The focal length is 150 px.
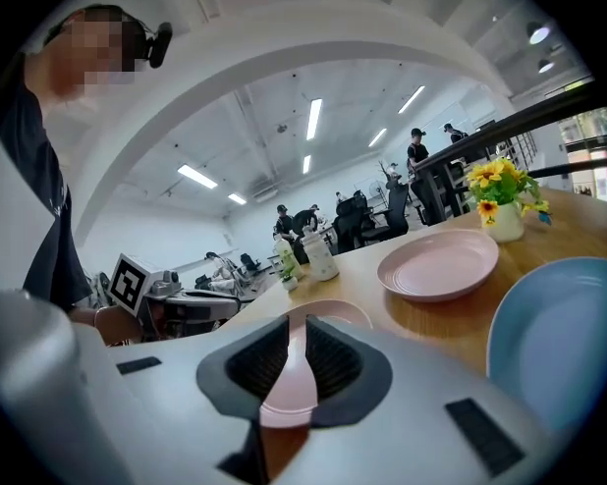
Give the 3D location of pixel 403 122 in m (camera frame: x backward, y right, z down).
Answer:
(-3.696, 3.420, -4.103)

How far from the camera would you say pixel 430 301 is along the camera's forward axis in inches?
6.94

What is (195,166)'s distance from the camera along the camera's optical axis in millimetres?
2671

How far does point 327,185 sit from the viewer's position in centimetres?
537.7

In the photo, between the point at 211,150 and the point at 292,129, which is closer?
the point at 211,150

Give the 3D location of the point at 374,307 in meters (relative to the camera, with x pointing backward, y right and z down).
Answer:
(-0.256, 0.137, 0.125)

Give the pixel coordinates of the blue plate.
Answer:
[555,333]

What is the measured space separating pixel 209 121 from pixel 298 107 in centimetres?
190.4

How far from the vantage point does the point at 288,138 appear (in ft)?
11.831

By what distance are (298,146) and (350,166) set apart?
2301 mm

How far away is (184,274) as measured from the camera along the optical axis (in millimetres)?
2867

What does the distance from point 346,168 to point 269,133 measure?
3.383m

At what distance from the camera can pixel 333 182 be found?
17.597ft

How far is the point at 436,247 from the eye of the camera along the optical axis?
11.93 inches

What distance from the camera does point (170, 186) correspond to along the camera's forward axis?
8.372 ft

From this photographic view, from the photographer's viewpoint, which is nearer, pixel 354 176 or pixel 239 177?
pixel 239 177

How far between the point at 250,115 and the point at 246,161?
60.63 inches

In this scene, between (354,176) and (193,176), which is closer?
(193,176)
